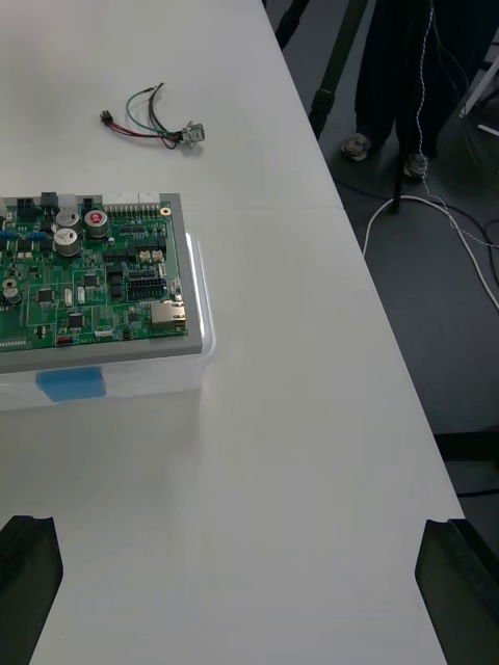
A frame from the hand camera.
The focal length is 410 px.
- Not the pixel distance, the real one: how far is the spot at (276, 510) from the harness at (156, 123)?
- ~59.3 cm
- How much extra distance from the camera does the harness at (156, 123) have compared with the board at (89, 281)?
- ~32.2 cm
- How far off is the spot at (258, 284) from whoever took this picture?
- ~52.6 cm
- Find the depth of the spot at (315, 320).
- ~51.2 cm
- Tell me the distance between the camera and the spot at (344, 557).
- ~38.9 cm
- What's the depth to the spot at (87, 98)?
- ~65.4 cm
